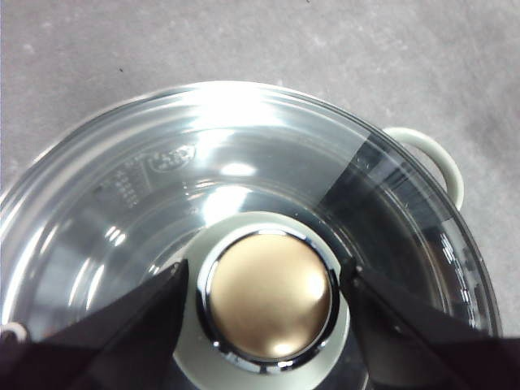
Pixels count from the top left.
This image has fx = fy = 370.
The pot handle at (410,137) is fixed in place; which horizontal direction should the round knob at (270,288) be shifted to reach it?
Answer:
Right.
is the pot handle at (410,137) down or up from the round knob at (270,288) in the photo? one word answer
Answer:
Up.
Seen from the camera, does the round knob at (270,288) appear closer or farther than the lid at (179,160)?
Answer:
Closer.
Is the lid at (179,160) placed to the left of the hand?
Answer:
Yes.
Depth from the camera, the pot handle at (410,137) as reference: is the round knob at (270,288) farther or closer?
Answer:
Closer.
Approaching the lid at (179,160): gripper up or down in frame?
Answer:
Up.
